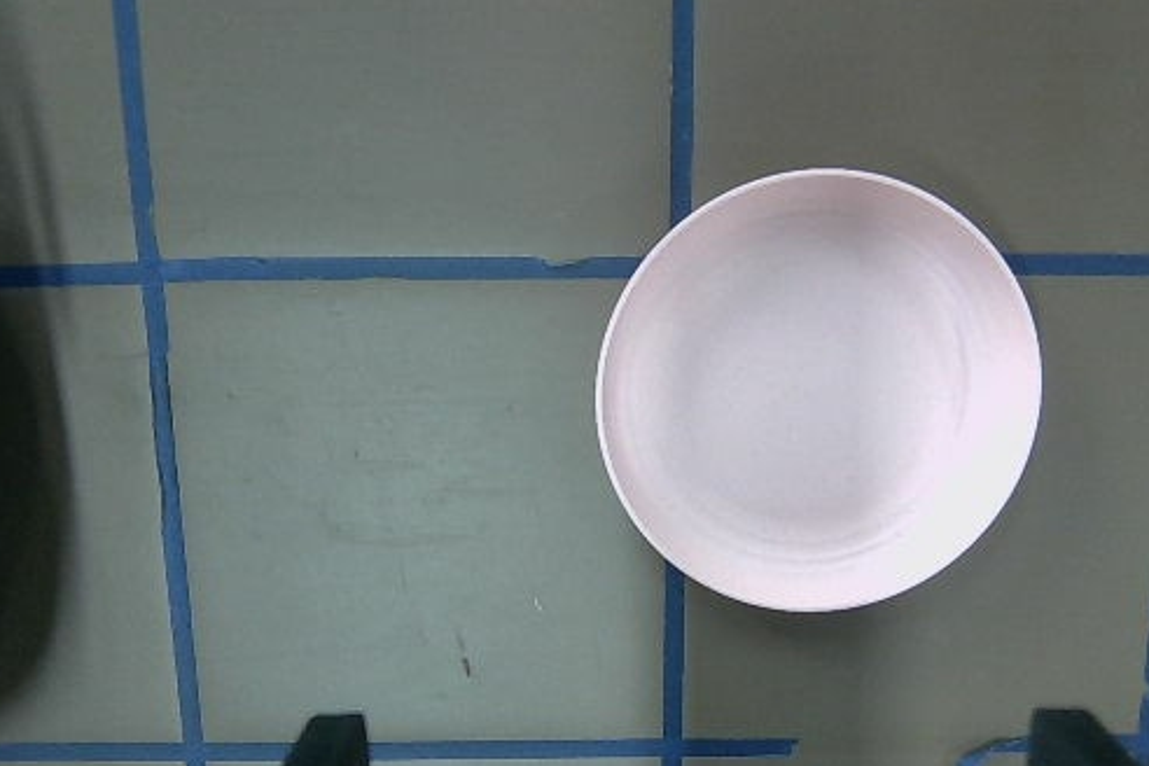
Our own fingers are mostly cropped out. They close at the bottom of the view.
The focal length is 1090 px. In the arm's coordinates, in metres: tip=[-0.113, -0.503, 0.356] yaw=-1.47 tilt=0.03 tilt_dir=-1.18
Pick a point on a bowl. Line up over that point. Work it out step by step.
Bowl: pixel (818, 363)
Where the gripper would land: (636, 411)
Error right in the image ≈ 0.084 m
Error up in the image ≈ 0.021 m
Image right, in the arm's axes = (cos(yaw), sin(yaw)) = (cos(-1.47), sin(-1.47)) = (0.101, -0.995)
Image up, in the arm's axes = (-sin(yaw), cos(yaw)) = (0.995, 0.101)
Move = error right × image right + error up × image up = 0.084 × (0.101, -0.995) + 0.021 × (0.995, 0.101) = (0.029, -0.081) m
New position = tip + move = (-0.113, -0.503) + (0.029, -0.081) = (-0.084, -0.584) m
Distance to move = √(0.029² + (-0.081)²) = 0.086 m
Lined up already (within 0.02 m)? 0.086 ≥ 0.02, so no
